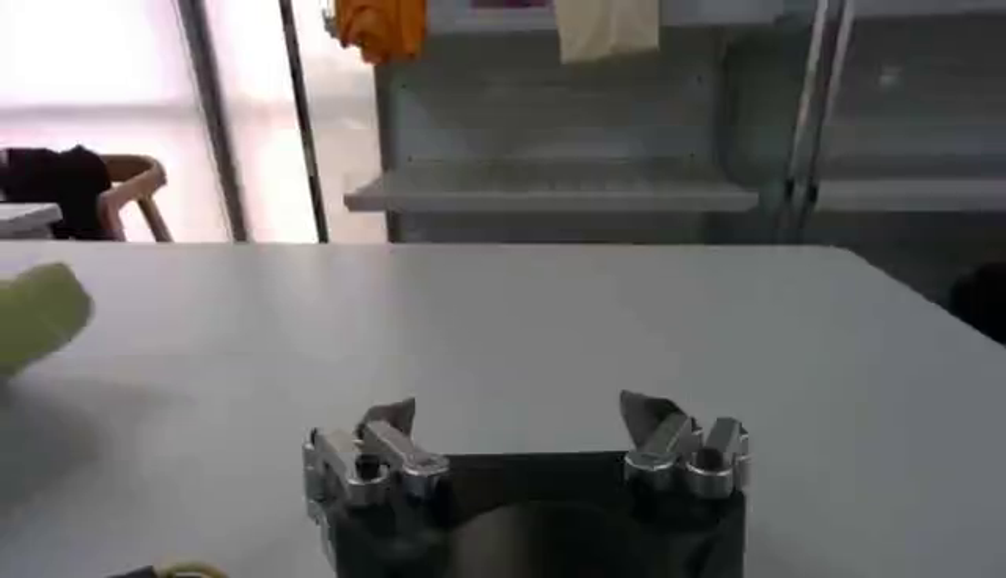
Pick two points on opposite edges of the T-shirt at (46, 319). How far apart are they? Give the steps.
Physical size ≈ 5.7 cm
Edge pixels: (46, 264), (46, 355)
Size in pixels = 355 - 264 = 91 px
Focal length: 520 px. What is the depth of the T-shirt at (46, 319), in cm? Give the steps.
Distance from the camera = focal length * physical size / size in pixels = 520 * 5.7 / 91 = 32.6 cm
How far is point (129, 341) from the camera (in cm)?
42.0
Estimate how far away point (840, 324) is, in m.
0.414
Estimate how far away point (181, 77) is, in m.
1.763
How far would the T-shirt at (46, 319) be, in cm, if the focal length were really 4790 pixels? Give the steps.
Distance from the camera = focal length * physical size / size in pixels = 4790 * 5.7 / 91 = 300.0 cm
